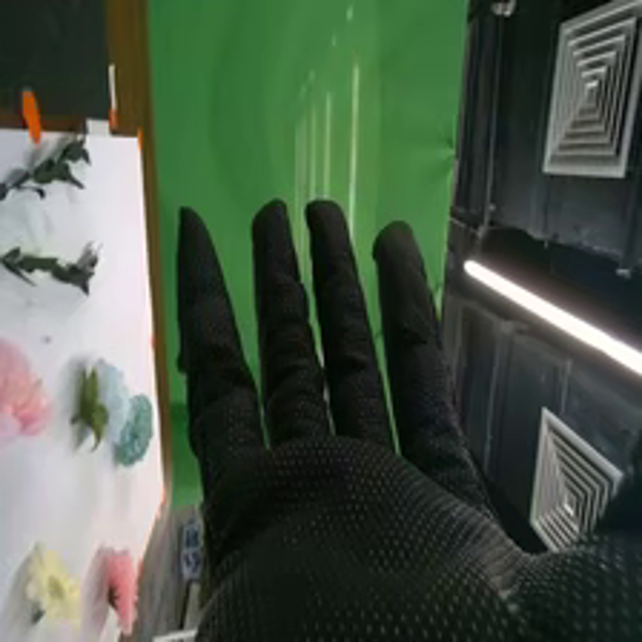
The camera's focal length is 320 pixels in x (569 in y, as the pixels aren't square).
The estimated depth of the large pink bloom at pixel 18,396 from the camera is 0.218 m.
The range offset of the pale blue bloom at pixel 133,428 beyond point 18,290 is 0.163 m.
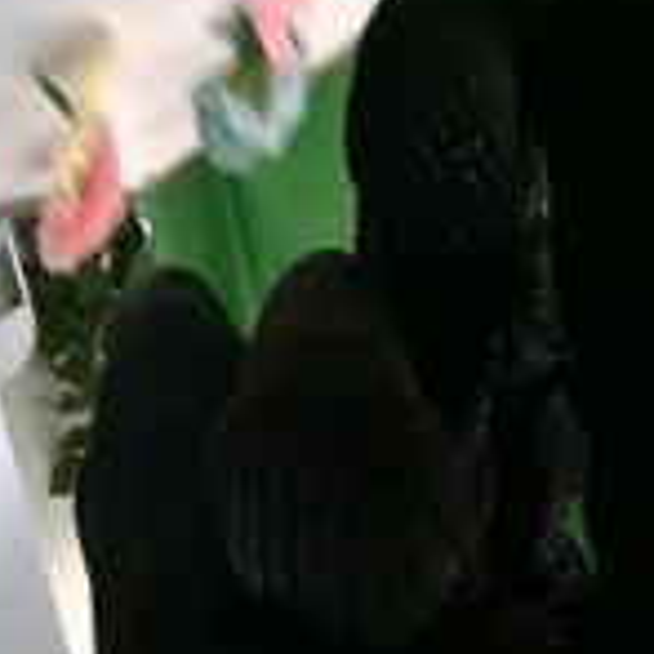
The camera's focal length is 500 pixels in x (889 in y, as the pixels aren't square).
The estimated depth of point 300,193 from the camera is 1.448 m.
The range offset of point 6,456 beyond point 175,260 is 1.134 m.
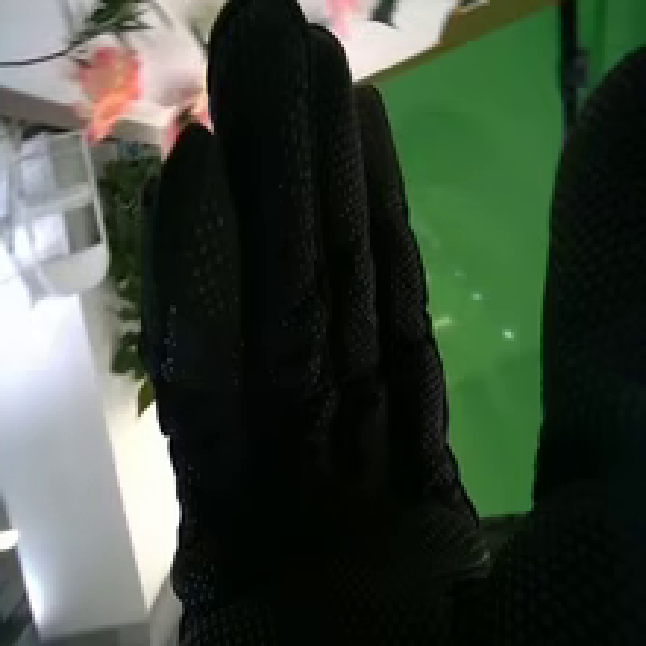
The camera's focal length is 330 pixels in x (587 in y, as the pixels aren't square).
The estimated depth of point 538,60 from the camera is 1.188 m.
